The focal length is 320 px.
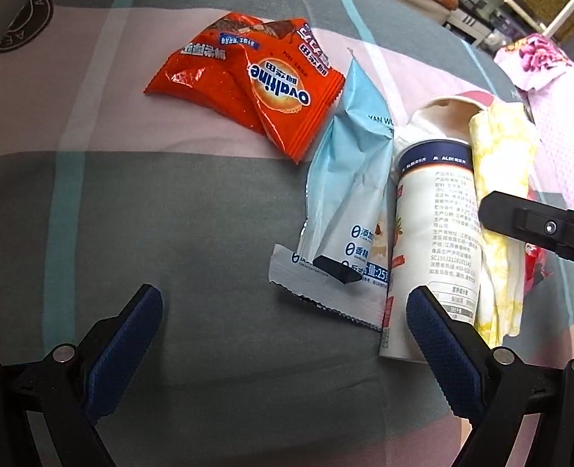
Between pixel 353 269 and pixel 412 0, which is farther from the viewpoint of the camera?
pixel 412 0

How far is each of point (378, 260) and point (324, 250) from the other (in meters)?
0.043

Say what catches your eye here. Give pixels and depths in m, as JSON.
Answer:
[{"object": "striped cloth", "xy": [86, 179], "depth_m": 0.124}]

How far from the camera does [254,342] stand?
130 mm

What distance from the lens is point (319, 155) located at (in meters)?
0.155

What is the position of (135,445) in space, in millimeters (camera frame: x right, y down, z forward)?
(-61, 90, 98)

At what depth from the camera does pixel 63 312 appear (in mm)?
104

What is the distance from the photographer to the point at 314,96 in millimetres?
152

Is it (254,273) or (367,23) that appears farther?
(367,23)

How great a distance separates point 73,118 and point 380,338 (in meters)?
0.195

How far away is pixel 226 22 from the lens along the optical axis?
0.145m

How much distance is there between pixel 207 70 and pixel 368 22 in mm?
206

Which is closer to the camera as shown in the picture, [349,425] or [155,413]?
[155,413]

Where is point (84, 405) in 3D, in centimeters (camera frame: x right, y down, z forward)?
(-4.7, 4.2, 5.5)

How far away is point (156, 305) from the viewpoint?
109 mm

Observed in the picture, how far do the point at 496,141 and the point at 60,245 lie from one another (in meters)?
0.209

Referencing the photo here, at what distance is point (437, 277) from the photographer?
0.414ft

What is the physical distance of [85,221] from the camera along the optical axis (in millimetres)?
119
